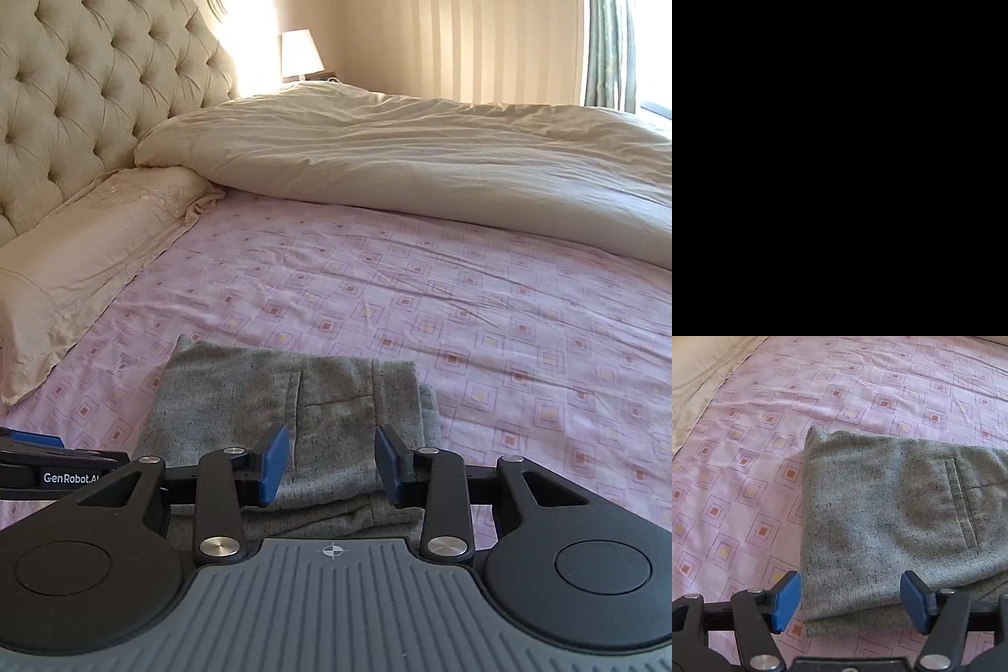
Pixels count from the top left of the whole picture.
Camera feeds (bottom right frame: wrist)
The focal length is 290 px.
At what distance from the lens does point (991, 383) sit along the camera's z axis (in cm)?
47.0

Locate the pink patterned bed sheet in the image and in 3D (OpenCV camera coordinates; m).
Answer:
(887, 374), at (0.085, -0.238, 0.490)

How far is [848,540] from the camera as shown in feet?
0.96

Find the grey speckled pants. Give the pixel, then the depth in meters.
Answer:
(918,525), 0.298 meters

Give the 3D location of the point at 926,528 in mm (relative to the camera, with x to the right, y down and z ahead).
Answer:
(90, 26, 293)

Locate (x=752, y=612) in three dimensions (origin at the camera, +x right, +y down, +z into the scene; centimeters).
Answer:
(-2.9, 3.5, 8.8)

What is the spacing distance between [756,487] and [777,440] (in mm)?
86

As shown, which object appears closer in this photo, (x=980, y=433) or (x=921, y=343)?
(x=980, y=433)

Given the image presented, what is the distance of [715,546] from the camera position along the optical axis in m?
0.34

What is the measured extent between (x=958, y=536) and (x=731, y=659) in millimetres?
276

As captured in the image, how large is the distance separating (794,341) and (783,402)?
0.24 metres

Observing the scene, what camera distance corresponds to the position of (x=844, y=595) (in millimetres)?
260

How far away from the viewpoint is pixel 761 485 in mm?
381

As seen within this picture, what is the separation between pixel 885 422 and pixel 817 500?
18.2 centimetres

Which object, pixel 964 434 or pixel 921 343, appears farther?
pixel 921 343

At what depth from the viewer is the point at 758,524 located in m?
0.35

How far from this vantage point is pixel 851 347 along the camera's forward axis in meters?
0.55

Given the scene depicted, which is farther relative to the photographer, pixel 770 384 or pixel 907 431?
pixel 770 384

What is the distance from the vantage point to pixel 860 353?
534mm
